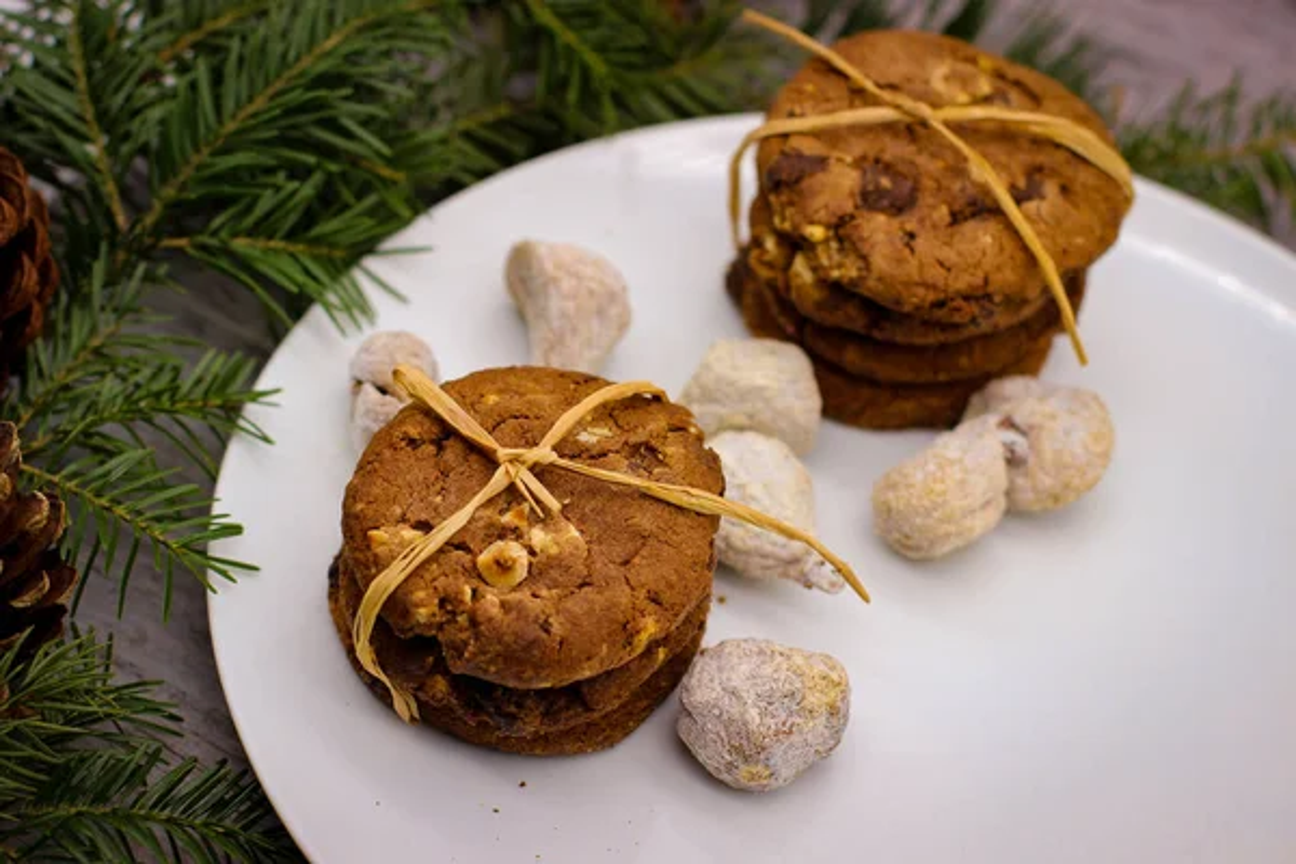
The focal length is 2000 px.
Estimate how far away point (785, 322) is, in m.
0.422
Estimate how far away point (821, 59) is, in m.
0.430
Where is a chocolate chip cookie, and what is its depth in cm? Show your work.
Pixel: (567, 554)
Edge pixels: (342, 528), (713, 536)
Apparent size = sqrt((713 - 342)^2 + (536 - 528)^2) = 371 px
Physical size: about 6.5 cm
Depth = focal length * physical size / apparent size = 2000 * 6.5 / 371 = 35.0 cm
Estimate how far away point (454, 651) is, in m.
0.339
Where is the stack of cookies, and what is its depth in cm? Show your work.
Pixel: (919, 230)
Edge pixels: (828, 411), (1005, 61)
Apparent size = sqrt((1005 - 828)^2 + (411 - 61)^2) = 392 px
Physical size: about 8.0 cm
Depth = focal length * physical size / apparent size = 2000 * 8.0 / 392 = 40.8 cm
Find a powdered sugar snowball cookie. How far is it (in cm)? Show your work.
Pixel: (763, 711)
Edge pixels: (677, 724), (849, 700)
Apparent size = sqrt((849 - 677)^2 + (724 - 700)^2) = 174 px
Physical size: about 3.1 cm
Depth = focal length * physical size / apparent size = 2000 * 3.1 / 174 = 35.6 cm
